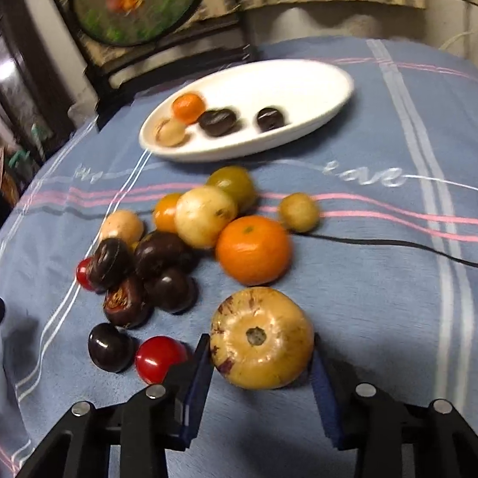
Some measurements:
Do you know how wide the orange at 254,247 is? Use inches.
1.7 inches
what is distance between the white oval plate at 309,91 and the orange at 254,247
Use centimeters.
25.4 centimeters
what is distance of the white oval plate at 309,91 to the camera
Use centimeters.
27.2 centimeters
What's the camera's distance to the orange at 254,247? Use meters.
0.148 meters
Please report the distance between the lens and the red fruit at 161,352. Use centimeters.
13.6 centimeters
